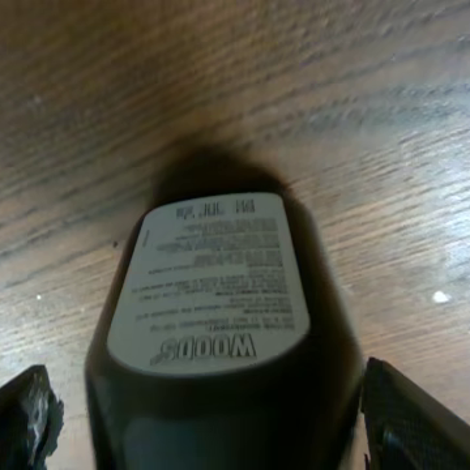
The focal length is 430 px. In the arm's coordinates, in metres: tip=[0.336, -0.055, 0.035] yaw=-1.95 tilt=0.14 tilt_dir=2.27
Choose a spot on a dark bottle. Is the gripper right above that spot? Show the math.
Dark bottle: pixel (225, 366)
Spot straight below the gripper: (200, 268)
Offset right in the picture ~ 0.007 m
Offset up in the picture ~ 0.025 m, ignoring height (the point only appears below the landing spot because of the viewpoint)
Picture right, in the arm's axes = (cos(yaw), sin(yaw)) = (cos(-1.95), sin(-1.95)) = (-0.370, -0.929)
Picture up, in the arm's axes = (-sin(yaw), cos(yaw)) = (0.929, -0.370)
Move = offset right * picture right + offset up * picture up = 0.007 * (-0.370, -0.929) + 0.025 * (0.929, -0.370) = (0.021, -0.016) m
Target = tip + move = (0.336, -0.055) + (0.021, -0.016) = (0.357, -0.071) m
Length of the move = sqrt(0.021**2 + (-0.016)**2) = 0.026 m
Lined up (within 0.02 m)? 0.026 >= 0.02, so no
